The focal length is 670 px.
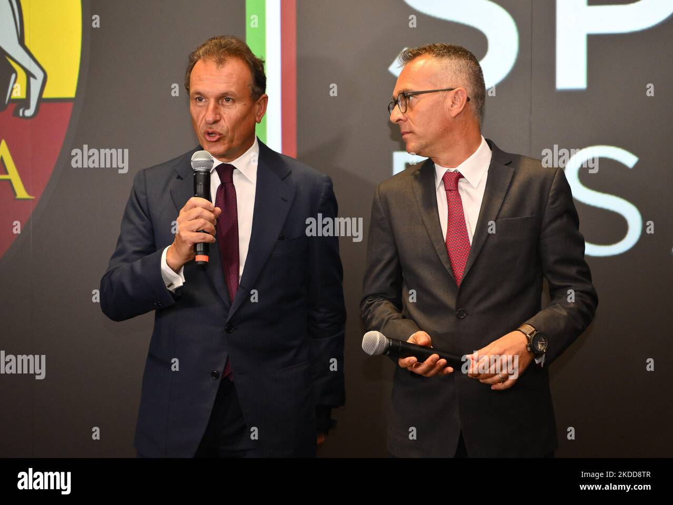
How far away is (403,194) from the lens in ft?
8.26

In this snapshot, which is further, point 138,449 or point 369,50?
point 369,50

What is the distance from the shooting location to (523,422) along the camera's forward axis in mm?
2334

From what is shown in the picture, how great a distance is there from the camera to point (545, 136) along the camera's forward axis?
3.46 metres

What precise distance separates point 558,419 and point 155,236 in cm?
231

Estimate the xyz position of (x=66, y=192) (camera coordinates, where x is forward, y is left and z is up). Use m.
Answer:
(3.65, 1.47, 0.33)

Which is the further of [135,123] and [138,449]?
[135,123]

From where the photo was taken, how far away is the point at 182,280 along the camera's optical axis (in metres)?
2.30

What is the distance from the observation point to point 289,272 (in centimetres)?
247

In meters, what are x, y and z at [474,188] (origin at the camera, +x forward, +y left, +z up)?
(2.47, -0.51, 0.24)

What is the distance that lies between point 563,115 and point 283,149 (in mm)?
1452

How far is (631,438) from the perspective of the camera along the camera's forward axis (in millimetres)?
3480

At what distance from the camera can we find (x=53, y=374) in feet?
12.2

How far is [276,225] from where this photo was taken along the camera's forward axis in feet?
8.07

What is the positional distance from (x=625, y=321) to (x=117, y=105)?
2.91 m

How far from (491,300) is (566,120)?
60.3 inches

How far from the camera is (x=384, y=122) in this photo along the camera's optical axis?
3530 millimetres

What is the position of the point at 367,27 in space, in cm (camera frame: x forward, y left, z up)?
(349, -16, 117)

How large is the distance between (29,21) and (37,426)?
7.22ft

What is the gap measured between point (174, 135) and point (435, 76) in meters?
1.65
